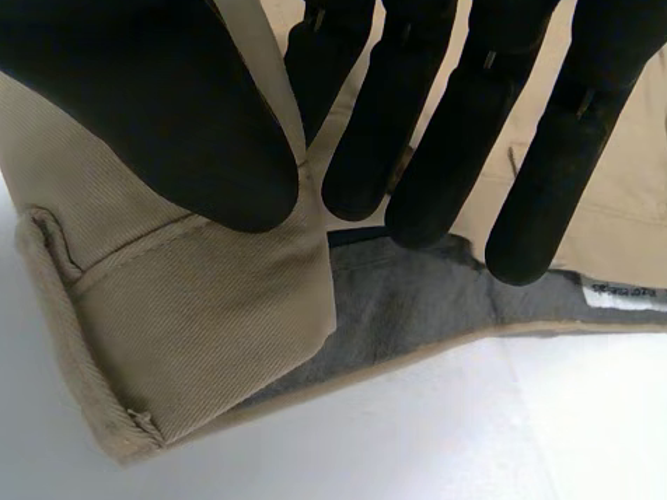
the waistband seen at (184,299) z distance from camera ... 122 mm
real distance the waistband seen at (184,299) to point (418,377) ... 91 mm
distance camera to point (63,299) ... 122 mm
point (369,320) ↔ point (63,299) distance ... 93 mm
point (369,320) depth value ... 180 mm
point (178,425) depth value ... 122 mm
